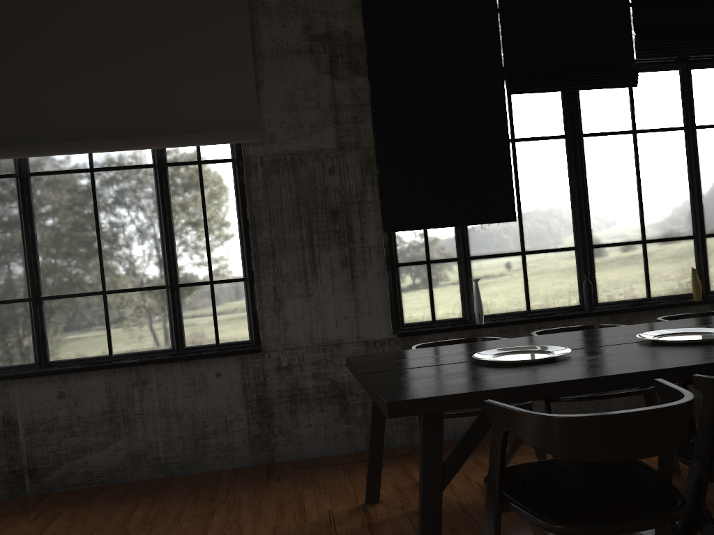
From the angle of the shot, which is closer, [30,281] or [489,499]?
[489,499]

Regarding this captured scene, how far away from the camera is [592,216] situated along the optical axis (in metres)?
5.75

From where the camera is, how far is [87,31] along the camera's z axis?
199 inches

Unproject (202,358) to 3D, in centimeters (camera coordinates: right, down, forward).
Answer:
(-129, 59, 517)

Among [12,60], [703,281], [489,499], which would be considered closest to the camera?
[489,499]

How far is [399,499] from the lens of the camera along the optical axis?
13.7ft

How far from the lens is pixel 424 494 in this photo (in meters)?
2.64

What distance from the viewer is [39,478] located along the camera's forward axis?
507 cm

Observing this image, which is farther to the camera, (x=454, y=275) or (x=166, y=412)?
(x=454, y=275)

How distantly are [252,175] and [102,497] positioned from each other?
112 inches

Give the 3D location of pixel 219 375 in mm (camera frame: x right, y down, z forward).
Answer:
(-1162, 744, 5239)

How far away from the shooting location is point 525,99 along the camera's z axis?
5662 mm

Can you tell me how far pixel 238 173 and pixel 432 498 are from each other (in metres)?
3.53

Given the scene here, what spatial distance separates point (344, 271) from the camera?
211 inches

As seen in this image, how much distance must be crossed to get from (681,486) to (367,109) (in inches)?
147

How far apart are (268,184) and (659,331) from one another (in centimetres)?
323

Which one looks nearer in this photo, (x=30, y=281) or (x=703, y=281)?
(x=30, y=281)

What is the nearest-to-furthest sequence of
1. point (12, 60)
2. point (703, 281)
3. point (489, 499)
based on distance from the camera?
point (489, 499) → point (12, 60) → point (703, 281)

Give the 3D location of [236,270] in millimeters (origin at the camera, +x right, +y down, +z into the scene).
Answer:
(-1041, -145, 5351)

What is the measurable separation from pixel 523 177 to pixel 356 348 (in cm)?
219

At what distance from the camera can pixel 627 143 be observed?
5786 millimetres

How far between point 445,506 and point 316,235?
2477mm

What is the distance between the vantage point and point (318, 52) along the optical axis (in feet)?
17.5
